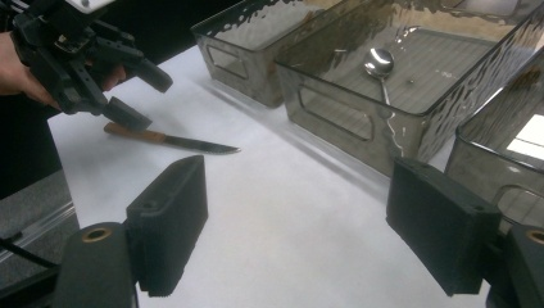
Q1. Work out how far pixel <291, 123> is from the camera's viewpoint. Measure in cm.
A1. It's 32 centimetres away.

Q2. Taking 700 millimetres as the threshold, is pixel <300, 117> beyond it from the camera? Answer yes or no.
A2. no

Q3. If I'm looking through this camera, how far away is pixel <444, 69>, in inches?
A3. Around 13 inches.

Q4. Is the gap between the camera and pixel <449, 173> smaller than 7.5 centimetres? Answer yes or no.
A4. no

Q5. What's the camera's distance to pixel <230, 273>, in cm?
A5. Depth: 21 centimetres.

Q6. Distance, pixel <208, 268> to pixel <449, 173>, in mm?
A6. I get 190 millimetres.

